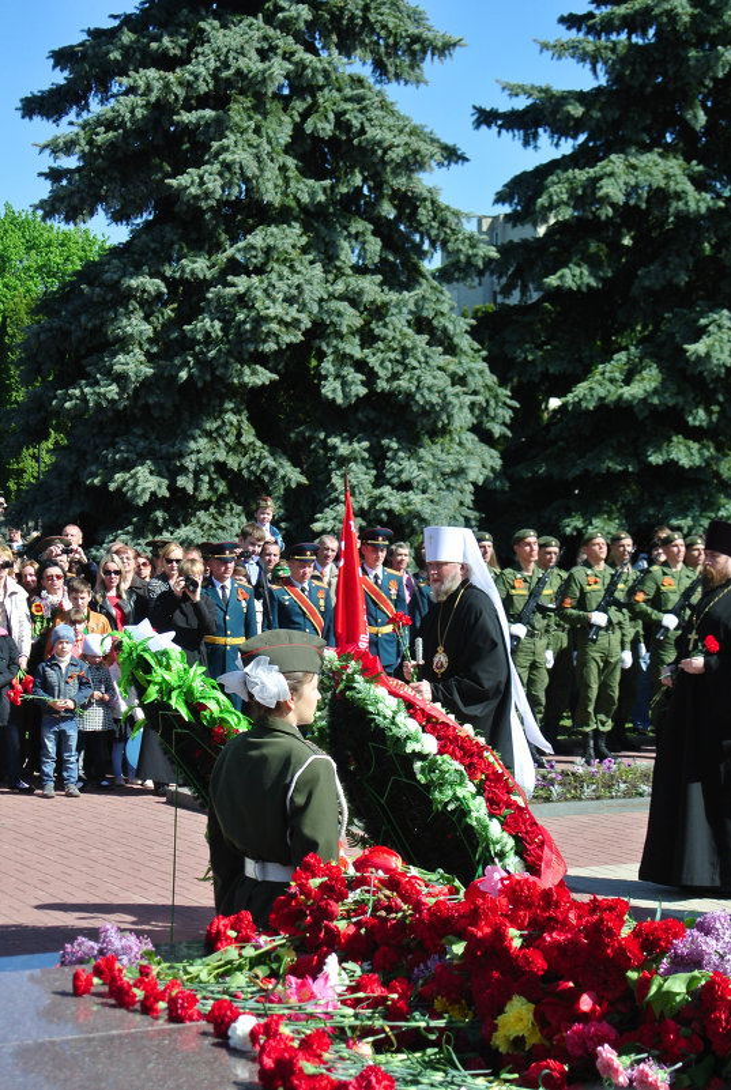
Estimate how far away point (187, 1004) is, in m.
3.049
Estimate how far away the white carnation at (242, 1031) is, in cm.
289.3
